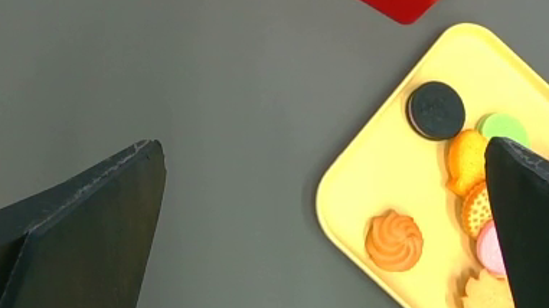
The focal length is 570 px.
> After applying np.flipud to the image, which would appear higher, the orange cookie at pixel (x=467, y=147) or the orange swirl?
the orange swirl
> Because of the orange swirl, which side of the frame is the safe lane, right or left?
left
> To lose sight of the orange cookie as quickly as possible by panning, which way should the camera go, right or left?
left
